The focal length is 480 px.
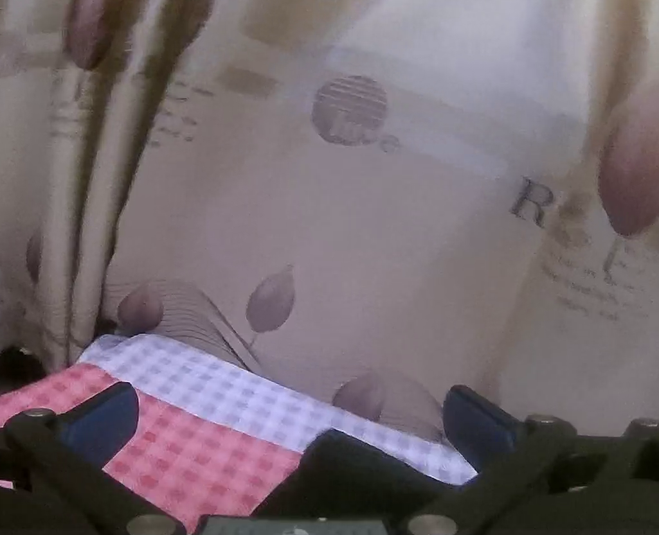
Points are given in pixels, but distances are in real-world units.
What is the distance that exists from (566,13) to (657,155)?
0.568ft

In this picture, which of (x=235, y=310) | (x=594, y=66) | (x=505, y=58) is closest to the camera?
(x=594, y=66)

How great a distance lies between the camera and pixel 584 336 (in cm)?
41.6

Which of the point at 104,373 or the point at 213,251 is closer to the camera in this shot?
the point at 104,373

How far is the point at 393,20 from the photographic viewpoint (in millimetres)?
439

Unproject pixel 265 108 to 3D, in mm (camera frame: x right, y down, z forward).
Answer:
(-64, -162, 466)

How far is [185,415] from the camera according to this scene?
43.9cm

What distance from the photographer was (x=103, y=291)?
0.529 m

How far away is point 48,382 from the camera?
0.395 meters

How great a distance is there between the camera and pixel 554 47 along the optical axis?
1.343 feet

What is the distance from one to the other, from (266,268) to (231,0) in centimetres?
29.3

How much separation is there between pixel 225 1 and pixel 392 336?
388 mm

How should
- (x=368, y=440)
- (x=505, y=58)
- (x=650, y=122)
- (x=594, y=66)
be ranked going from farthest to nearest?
(x=368, y=440)
(x=505, y=58)
(x=594, y=66)
(x=650, y=122)

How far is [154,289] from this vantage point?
21.29 inches

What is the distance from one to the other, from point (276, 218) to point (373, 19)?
237 millimetres

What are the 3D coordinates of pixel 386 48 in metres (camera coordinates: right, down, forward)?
(0.060, -0.223, 0.450)

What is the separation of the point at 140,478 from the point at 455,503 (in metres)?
0.341

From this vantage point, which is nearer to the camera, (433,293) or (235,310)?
(433,293)

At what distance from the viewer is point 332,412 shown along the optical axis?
52.4cm

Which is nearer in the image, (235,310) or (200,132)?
(200,132)

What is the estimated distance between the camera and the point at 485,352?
47.6cm

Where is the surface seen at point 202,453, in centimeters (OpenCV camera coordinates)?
(-11.1, 16.6, 39.4)

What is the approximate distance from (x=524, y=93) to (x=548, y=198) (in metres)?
0.108
